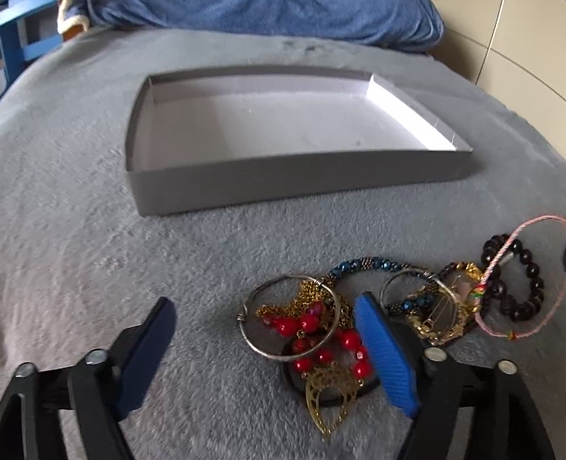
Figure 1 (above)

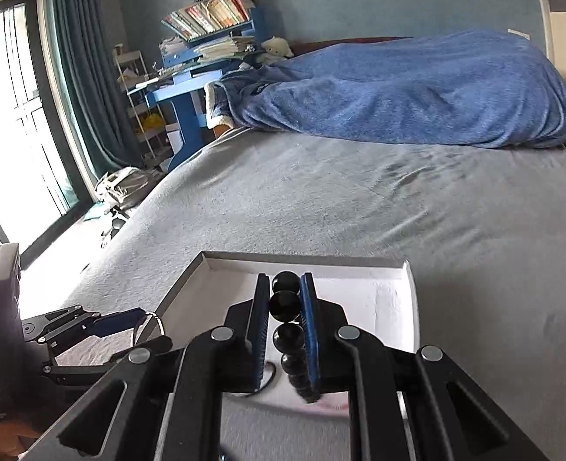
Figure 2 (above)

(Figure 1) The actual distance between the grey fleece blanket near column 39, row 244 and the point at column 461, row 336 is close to 0.266 m.
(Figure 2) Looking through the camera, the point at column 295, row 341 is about 0.111 m away.
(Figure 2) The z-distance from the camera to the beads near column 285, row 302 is 0.113 m.
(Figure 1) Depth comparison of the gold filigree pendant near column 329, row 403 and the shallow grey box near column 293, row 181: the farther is the shallow grey box.
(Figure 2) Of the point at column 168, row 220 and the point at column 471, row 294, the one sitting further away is the point at column 168, row 220.
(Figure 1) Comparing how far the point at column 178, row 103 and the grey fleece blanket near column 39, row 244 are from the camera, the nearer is the grey fleece blanket near column 39, row 244.
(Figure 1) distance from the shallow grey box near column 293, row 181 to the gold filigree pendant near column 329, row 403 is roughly 0.126 m
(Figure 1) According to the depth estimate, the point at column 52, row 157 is 0.184 m from the camera.
